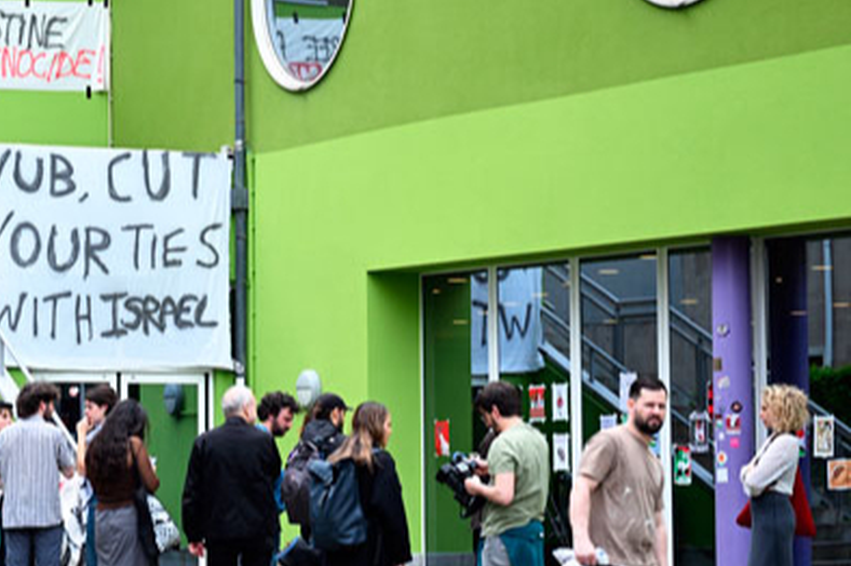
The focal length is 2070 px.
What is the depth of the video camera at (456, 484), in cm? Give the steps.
Edges: (464, 454), (464, 516)
Actual size ≈ 34.6 cm
Size in pixels = 516 − 454 = 62 px
Distance from the camera = focal length × actual size / size in pixels = 2070 × 34.6 / 62 = 1155.2 cm
